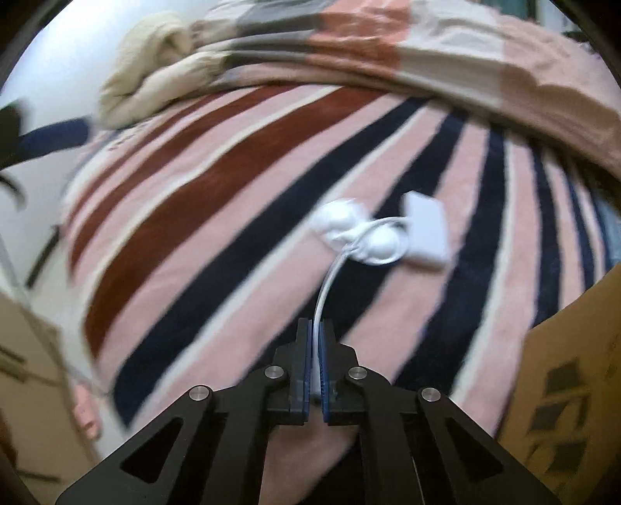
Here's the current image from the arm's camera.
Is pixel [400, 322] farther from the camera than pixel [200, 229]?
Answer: No.
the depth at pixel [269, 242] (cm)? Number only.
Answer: 16.3
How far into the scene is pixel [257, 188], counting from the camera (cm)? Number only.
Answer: 19.2
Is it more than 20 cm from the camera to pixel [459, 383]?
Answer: No.
